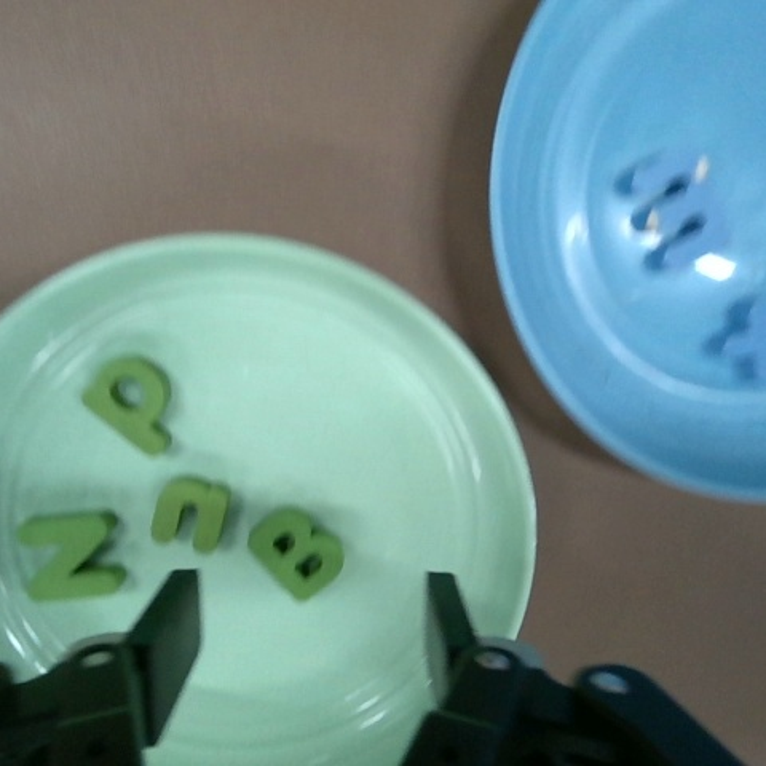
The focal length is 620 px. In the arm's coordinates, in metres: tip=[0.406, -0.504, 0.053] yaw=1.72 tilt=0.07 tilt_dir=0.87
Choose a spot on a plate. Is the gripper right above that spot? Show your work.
Plate: pixel (313, 353)
Going straight down, the gripper lands at: (313, 553)
Offset right in the image ≈ 0.002 m
Offset up in the image ≈ 0.067 m
Image right, in the arm's axes = (cos(yaw), sin(yaw)) = (cos(1.72), sin(1.72)) = (-0.149, 0.989)
Image up, in the arm's axes = (-sin(yaw), cos(yaw)) = (-0.989, -0.149)
Move = offset right × image right + offset up × image up = 0.002 × (-0.149, 0.989) + 0.067 × (-0.989, -0.149) = (-0.067, -0.008) m
New position = tip + move = (0.406, -0.504) + (-0.067, -0.008) = (0.339, -0.512) m
Distance to move = √((-0.067)² + (-0.008)²) = 0.067 m
Lined up (within 0.02 m)? 0.067 ≥ 0.02, so no
